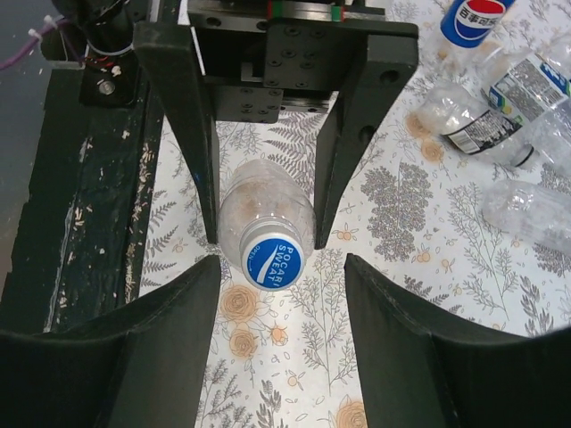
Input: Which has fewer pixel columns between it and the image's left edge: the cap at x=272, y=256 or the Pepsi bottle at x=470, y=20?
Output: the cap
Input: If a robot asked for the item further left, in the camera's view, chose wrongly, which did it take, the cap at x=272, y=256 or the Pepsi bottle at x=470, y=20?
Output: the Pepsi bottle
Input: With equal real widths, which would appear narrower in the image: the cap at x=272, y=256 or the Pepsi bottle at x=470, y=20?
Output: the Pepsi bottle
